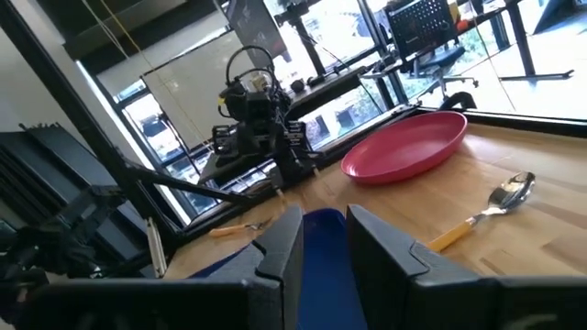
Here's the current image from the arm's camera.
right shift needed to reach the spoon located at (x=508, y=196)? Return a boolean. true
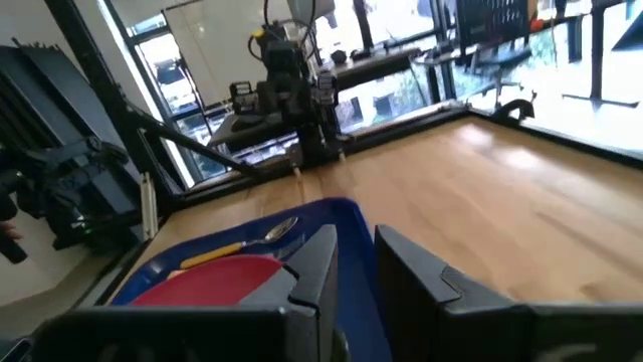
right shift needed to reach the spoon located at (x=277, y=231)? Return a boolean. false
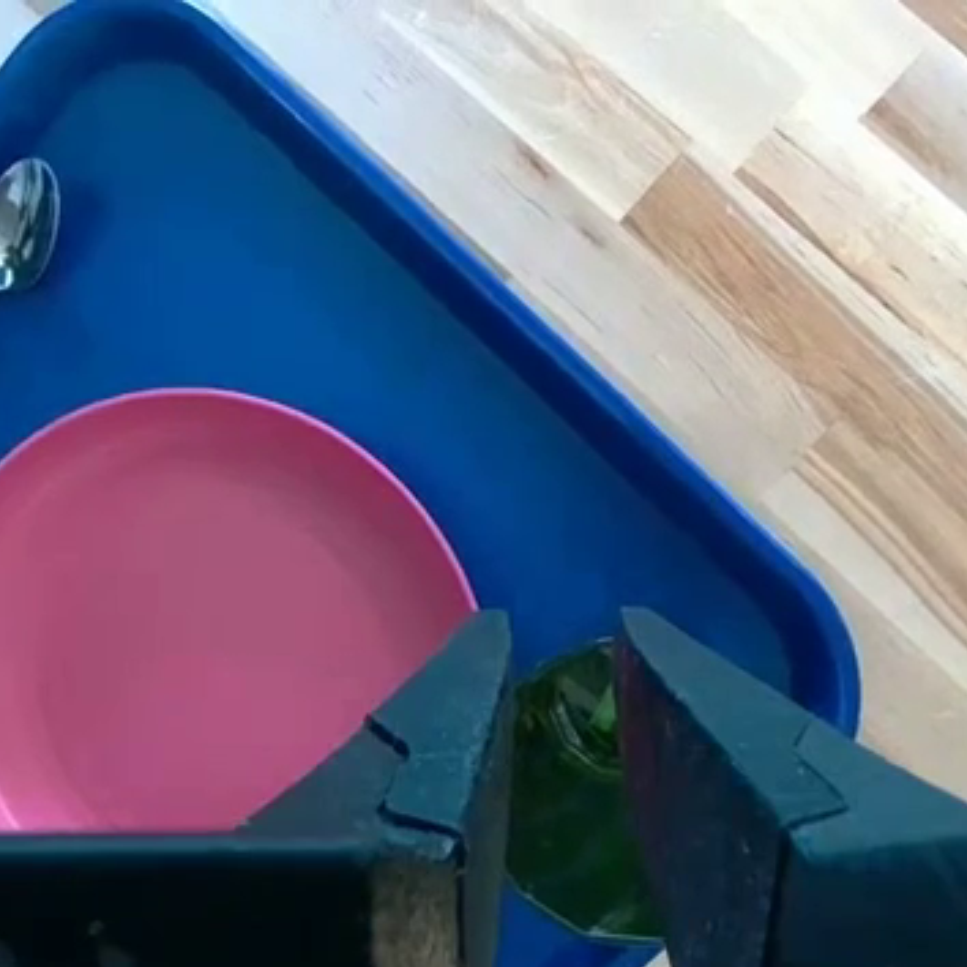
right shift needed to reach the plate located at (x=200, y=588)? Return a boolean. false
